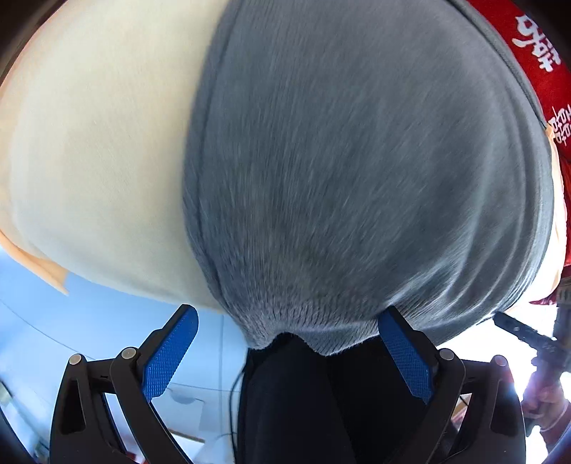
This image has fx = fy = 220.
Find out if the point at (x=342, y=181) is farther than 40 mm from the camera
yes
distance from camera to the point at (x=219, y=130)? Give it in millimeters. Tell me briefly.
Close to 66 mm.
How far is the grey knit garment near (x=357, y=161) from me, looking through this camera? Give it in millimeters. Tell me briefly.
Approximately 68 mm.
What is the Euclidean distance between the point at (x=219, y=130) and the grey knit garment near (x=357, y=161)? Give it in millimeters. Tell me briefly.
approx 47 mm
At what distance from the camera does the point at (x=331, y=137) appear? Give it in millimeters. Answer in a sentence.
The point at (x=331, y=137) sits about 65 mm away.
